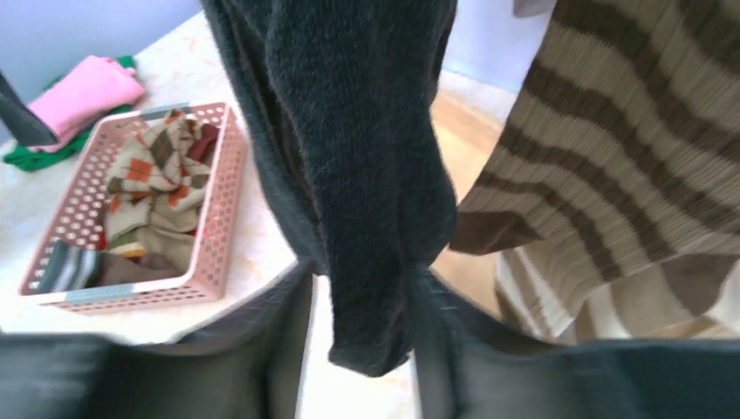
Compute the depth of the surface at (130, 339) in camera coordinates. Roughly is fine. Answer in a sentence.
The z-distance from the camera to the surface at (130, 339) is 45 cm.
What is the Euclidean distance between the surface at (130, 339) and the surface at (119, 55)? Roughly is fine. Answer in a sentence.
distance from the surface at (130, 339) to the surface at (119, 55) is roughly 69 cm
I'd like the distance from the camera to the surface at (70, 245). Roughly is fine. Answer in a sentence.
The camera sees the surface at (70, 245) at a depth of 46 cm.
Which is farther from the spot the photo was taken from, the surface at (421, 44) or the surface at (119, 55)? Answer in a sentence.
When the surface at (421, 44) and the surface at (119, 55) are compared by camera distance, the farther is the surface at (119, 55).
